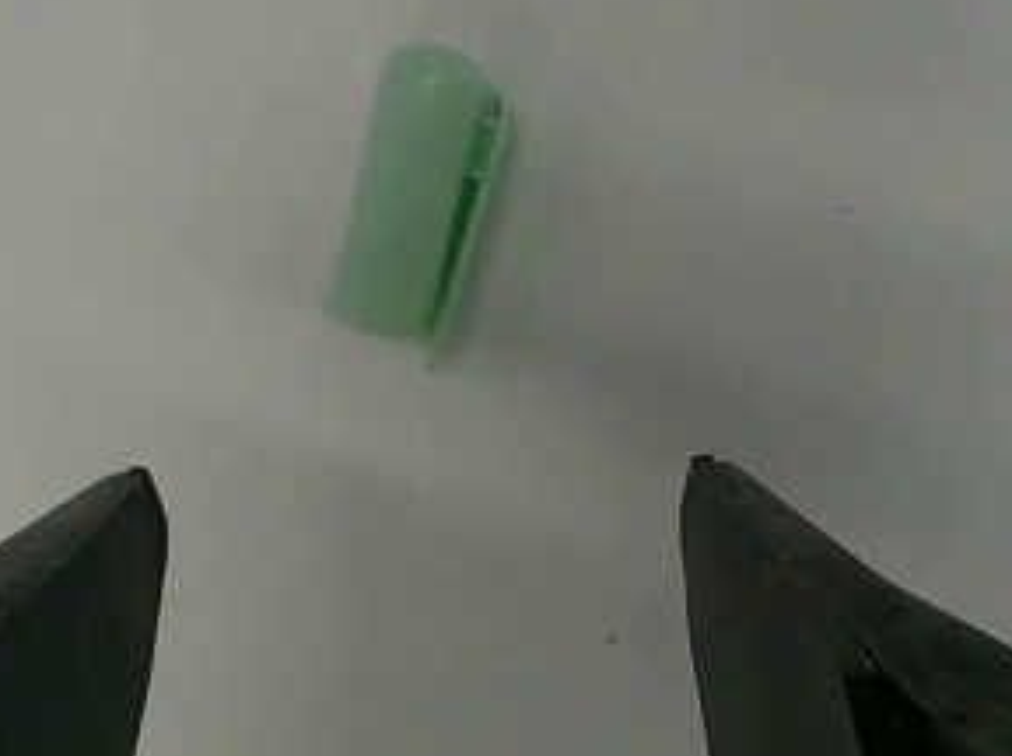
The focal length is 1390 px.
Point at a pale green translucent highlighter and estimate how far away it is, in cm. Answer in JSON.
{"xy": [435, 148], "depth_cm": 19.1}
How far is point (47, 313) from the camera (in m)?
0.241
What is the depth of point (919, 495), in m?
0.183
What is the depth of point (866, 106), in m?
0.182
